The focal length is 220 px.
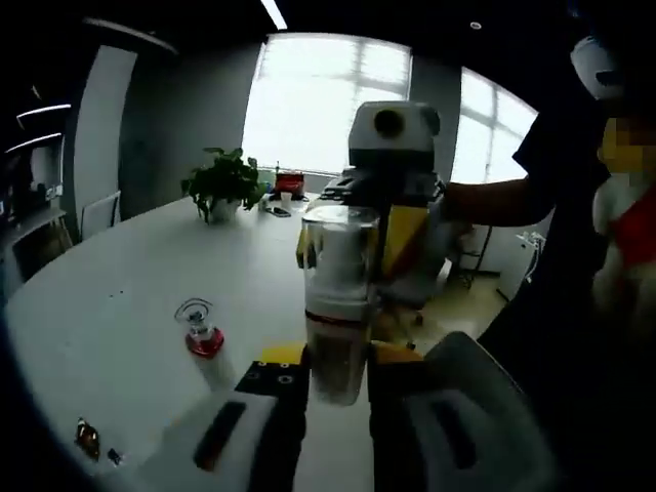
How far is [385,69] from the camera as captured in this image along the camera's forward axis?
1.812 metres

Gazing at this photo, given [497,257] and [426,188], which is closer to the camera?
[426,188]

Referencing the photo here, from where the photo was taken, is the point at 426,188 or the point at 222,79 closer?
the point at 426,188

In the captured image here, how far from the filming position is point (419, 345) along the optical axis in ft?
4.385

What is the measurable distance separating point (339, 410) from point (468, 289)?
2.513 meters

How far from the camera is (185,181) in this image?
75.6 cm

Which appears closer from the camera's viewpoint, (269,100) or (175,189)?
(269,100)

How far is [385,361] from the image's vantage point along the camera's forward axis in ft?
0.288

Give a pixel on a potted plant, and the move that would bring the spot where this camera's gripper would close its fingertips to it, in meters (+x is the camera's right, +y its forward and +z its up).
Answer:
[220,185], offset (-0.454, 0.659, 0.297)

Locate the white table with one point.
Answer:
(123, 297)

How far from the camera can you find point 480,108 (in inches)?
72.49

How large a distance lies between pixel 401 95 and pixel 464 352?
260.0 centimetres

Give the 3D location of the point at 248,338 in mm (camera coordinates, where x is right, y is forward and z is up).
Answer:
(-152, 347, -171)

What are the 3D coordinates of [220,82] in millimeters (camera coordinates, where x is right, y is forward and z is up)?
(-1353, 1813, 1981)

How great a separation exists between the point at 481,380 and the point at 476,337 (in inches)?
69.66

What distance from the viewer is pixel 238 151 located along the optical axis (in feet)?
2.958

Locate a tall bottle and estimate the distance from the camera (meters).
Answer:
(338, 297), 0.082 meters

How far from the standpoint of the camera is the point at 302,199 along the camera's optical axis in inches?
61.03

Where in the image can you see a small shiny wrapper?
(87,436)

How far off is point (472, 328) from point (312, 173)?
224.7 centimetres

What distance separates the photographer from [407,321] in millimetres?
1592
